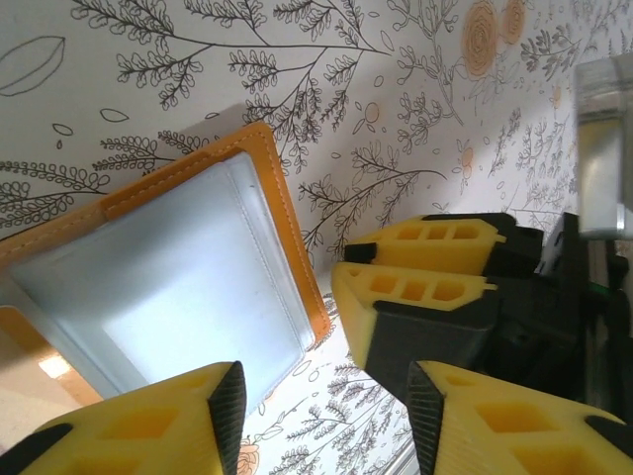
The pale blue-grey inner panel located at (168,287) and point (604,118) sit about 4.8 in from each other.
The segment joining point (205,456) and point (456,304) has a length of 3.4 in.
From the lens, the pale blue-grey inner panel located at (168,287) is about 4.6 in away.
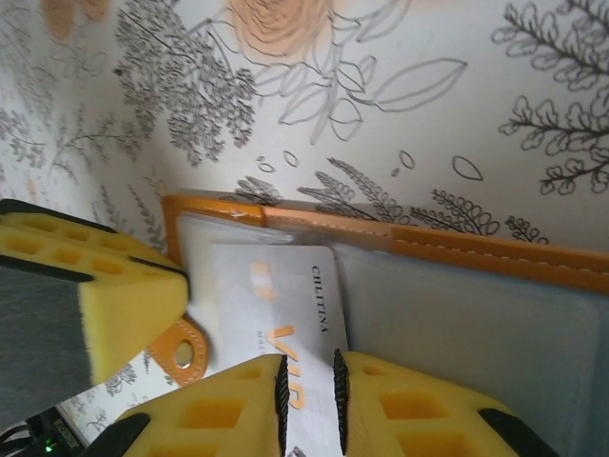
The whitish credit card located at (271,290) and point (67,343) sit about 2.4 in from each other.
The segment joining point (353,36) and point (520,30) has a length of 1.4 in.
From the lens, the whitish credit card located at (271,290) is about 4.3 in away.
